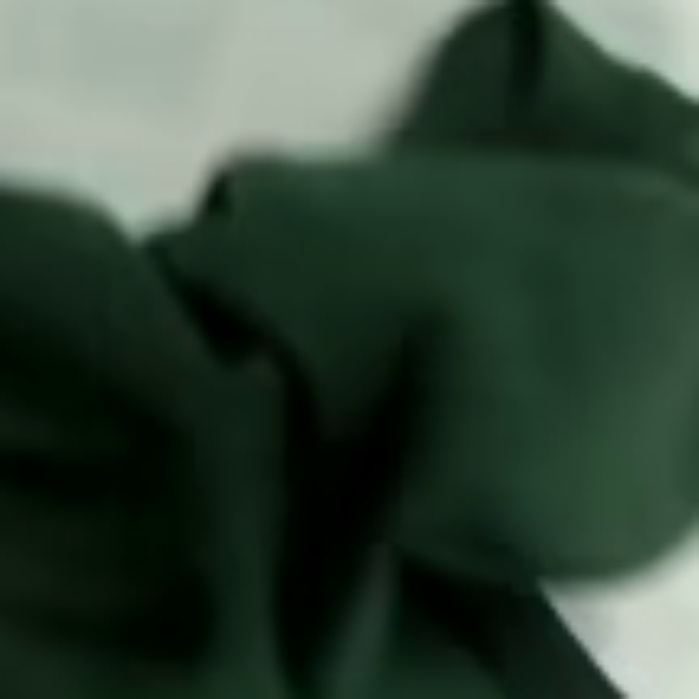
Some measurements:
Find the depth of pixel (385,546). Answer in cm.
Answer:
Pixel (385,546) sits about 28.2 cm away.
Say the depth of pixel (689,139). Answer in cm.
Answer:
28.4 cm.
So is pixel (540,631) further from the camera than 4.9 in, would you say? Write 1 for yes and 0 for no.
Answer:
1
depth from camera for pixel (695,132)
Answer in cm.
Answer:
The camera is 28.5 cm from pixel (695,132).
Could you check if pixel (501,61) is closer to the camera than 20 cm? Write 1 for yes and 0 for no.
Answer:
0
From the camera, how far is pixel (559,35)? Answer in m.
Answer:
Estimated at 0.276 m.
